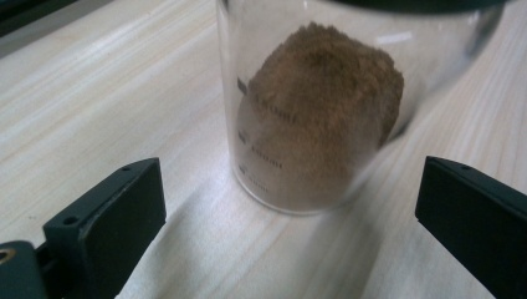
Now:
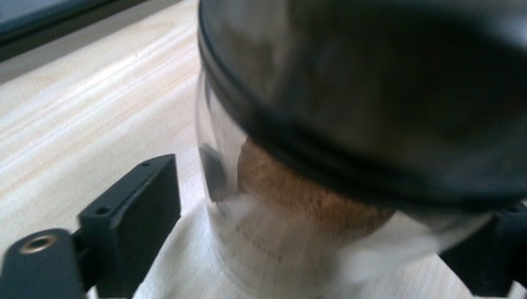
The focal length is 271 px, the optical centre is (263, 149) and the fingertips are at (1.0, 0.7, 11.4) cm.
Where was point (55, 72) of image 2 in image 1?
[76, 32]
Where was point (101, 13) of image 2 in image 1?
out of view
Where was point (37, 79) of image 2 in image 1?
[60, 38]
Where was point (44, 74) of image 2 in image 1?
[65, 34]
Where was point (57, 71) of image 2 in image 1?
[78, 31]
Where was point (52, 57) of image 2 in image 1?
[72, 18]
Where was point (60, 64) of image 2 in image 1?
[79, 24]
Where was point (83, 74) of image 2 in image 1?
[102, 32]
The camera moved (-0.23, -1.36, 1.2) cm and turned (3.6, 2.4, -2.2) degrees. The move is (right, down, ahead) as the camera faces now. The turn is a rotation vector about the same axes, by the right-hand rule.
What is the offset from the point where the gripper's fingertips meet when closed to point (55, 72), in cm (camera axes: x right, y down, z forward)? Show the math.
Same point in image 1: (76, 32)
Lens distortion: too large to triangulate
Estimated depth ≈ 12.3 cm
Right of the camera ≈ -9.6 cm
Down from the camera ≈ -3.5 cm
Offset = (right, down, depth) - fingertips = (-9.6, -3.5, 12.3) - (1.0, 0.7, 11.4) = (-10.6, -4.2, 0.9) cm
Between the fingers? no
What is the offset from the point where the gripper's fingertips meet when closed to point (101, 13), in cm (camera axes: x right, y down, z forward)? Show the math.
Same point in image 1: out of view, so can't triangulate
Estimated depth ≈ 15.3 cm
Right of the camera ≈ -9.3 cm
Down from the camera ≈ -7.8 cm
Offset = (right, down, depth) - fingertips = (-9.3, -7.8, 15.3) - (1.0, 0.7, 11.4) = (-10.3, -8.5, 3.9) cm
Between the fingers? no
